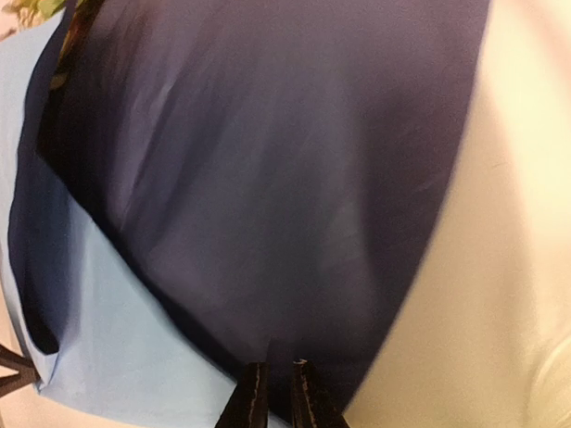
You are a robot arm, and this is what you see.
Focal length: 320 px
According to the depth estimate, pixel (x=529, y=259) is seven centimetres from the camera.
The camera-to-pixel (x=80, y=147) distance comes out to nineteen centimetres.
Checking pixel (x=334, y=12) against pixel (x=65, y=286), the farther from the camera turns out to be pixel (x=65, y=286).
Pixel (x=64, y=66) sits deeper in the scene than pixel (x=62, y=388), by six centimetres.
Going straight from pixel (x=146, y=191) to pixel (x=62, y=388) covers seventeen centimetres.
